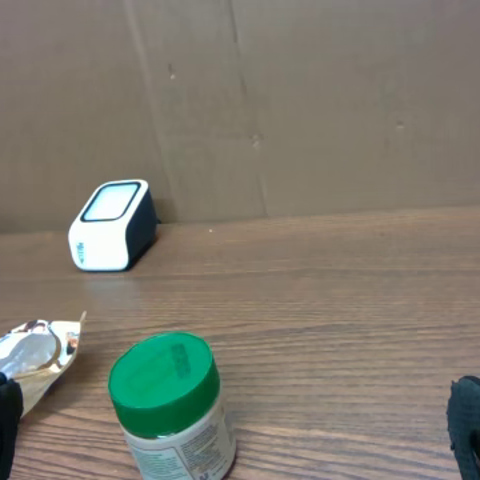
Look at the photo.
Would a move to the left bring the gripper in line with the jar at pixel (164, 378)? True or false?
True.
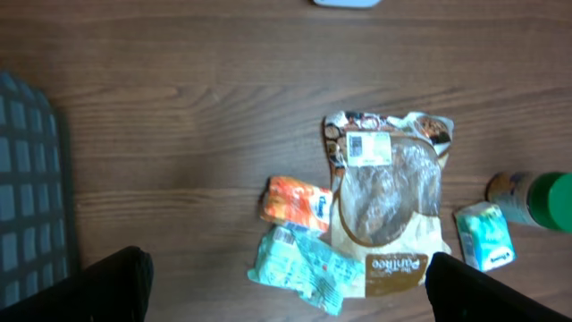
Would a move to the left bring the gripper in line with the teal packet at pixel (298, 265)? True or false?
False.
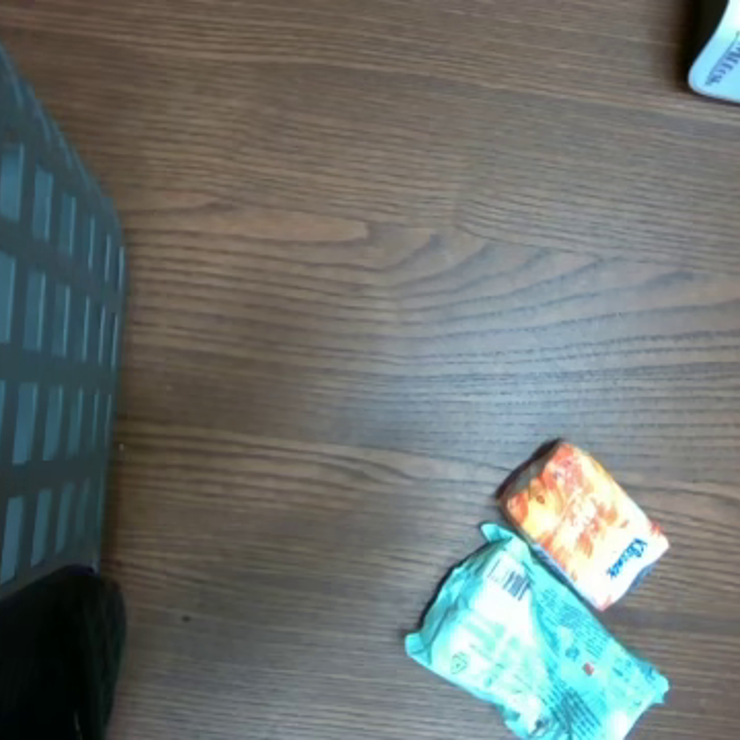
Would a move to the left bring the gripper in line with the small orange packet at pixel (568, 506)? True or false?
False.
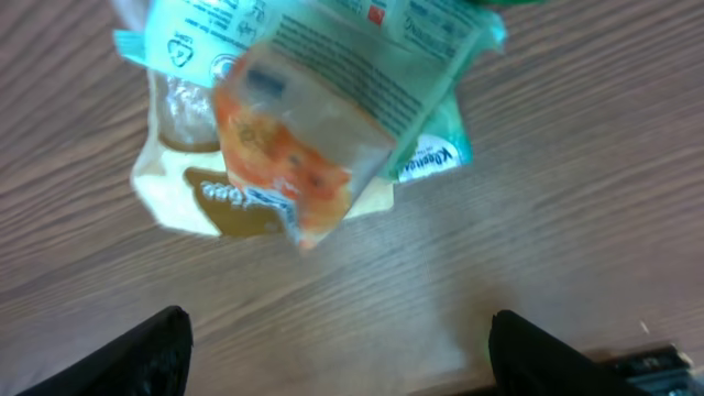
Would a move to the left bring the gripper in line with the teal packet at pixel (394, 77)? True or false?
False.
